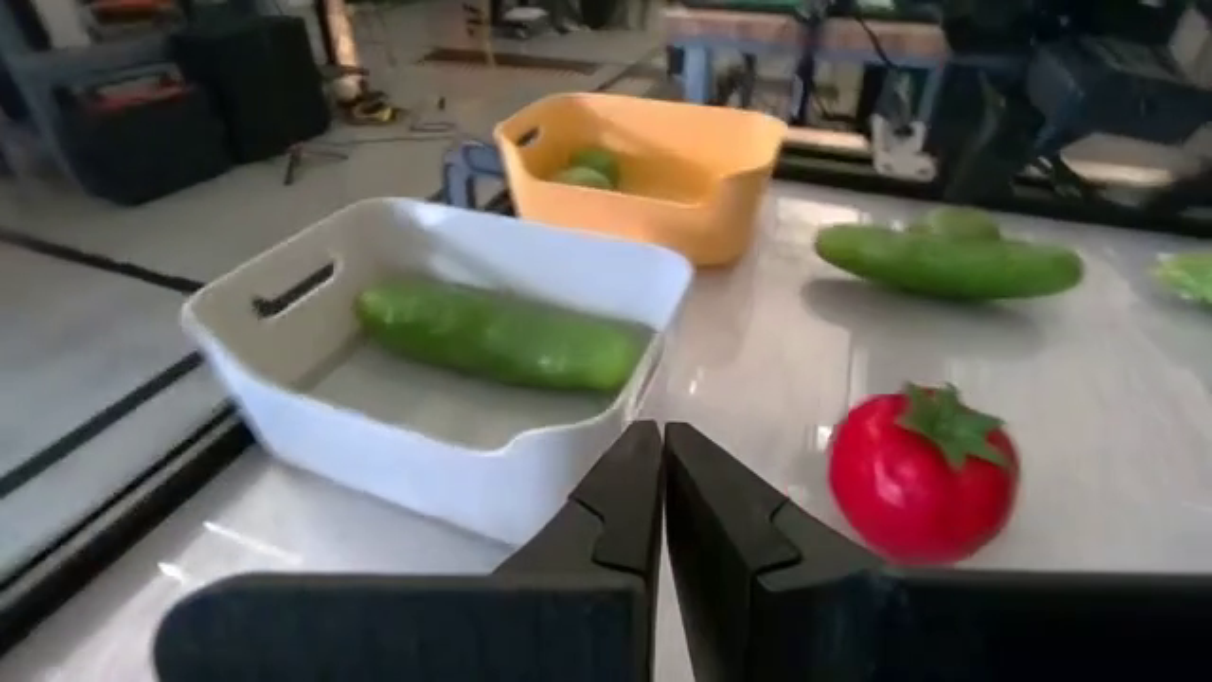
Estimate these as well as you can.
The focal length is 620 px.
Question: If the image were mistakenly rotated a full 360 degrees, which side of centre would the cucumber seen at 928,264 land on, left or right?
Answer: right

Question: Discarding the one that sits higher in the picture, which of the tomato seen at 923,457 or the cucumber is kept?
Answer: the tomato

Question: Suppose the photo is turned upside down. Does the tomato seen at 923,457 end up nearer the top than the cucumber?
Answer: yes

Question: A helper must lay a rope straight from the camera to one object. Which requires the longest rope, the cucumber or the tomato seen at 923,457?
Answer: the cucumber

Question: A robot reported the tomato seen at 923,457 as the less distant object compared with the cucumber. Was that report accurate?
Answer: yes

